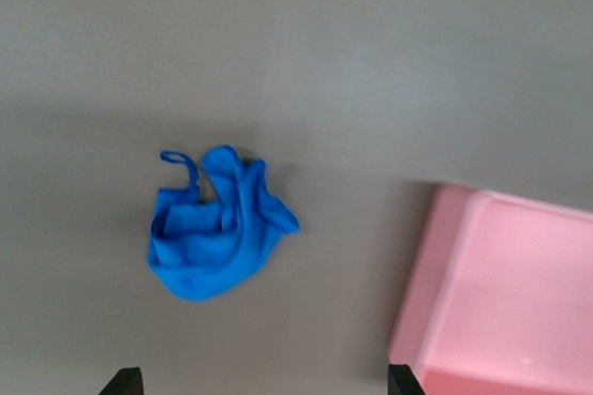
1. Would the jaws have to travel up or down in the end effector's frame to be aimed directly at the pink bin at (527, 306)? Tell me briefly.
The gripper should go down.
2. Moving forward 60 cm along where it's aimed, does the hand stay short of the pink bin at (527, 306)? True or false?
False.
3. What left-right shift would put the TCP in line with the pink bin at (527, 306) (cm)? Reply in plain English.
28 cm right to line up with the pink bin at (527, 306).
